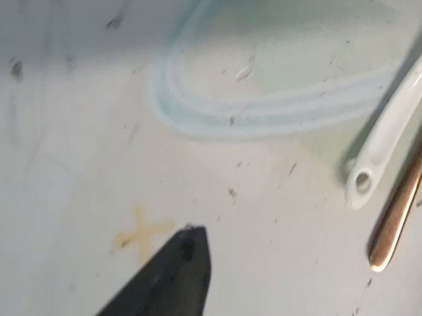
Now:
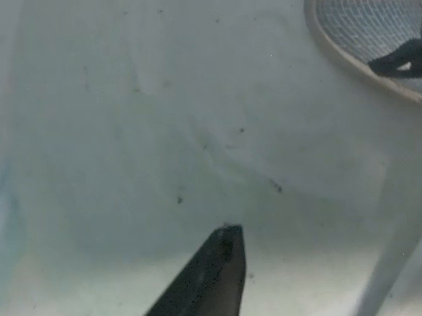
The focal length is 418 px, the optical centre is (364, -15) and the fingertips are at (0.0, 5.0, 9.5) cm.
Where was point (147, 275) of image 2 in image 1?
[293, 29]
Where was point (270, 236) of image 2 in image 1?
[362, 23]
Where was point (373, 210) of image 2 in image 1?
[414, 19]
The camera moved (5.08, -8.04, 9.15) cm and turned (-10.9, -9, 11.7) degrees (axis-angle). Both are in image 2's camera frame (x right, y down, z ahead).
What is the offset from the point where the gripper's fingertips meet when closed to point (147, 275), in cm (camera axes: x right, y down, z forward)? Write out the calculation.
Same point in image 1: (293, 29)
Lens distortion: small
Without the rotation = (293, 29) rotated by (10.9, 9, -11.7) degrees = (361, -44)
Disparity in y = -44 - 275 = -319 px
Pixels from centre = -44 - (-15) = -29 px
Depth = (focal length * move down - pixels from centre * move ahead) / disparity = (418 * (-8.04) - (-29) * 9.15) / (-319) = (-3360.72 - (-265.35)) / (-319) = -3095.37 / (-319) = 9.7 cm
Right of the camera ~ -5.1 cm
Down from the camera ~ 6.3 cm
From the fingertips = (right, down, depth) - fingertips = (-5.1, 6.3, 9.7) - (0.0, 5.0, 9.5) = (-5.1, 1.3, 0.2) cm
Between the fingers? no
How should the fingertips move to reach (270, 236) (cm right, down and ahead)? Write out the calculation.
Same point in image 1: (362, 23)
Lens distortion: small
Without the rotation = (362, 23) rotated by (10.9, 9, -11.7) degrees = (428, -64)
Disparity in y = -64 - 236 = -300 px
Pixels from centre = -64 - (-15) = -49 px
Depth = (focal length * move down - pixels from centre * move ahead) / disparity = (418 * (-8.04) - (-49) * 9.15) / (-300) = (-3360.72 - (-448.35)) / (-300) = -2912.37 / (-300) = 9.7 cm
Right of the camera ~ -2.2 cm
Down from the camera ~ 5.5 cm
From the fingertips = (right, down, depth) - fingertips = (-2.2, 5.5, 9.7) - (0.0, 5.0, 9.5) = (-2.2, 0.5, 0.2) cm
Between the fingers? maybe
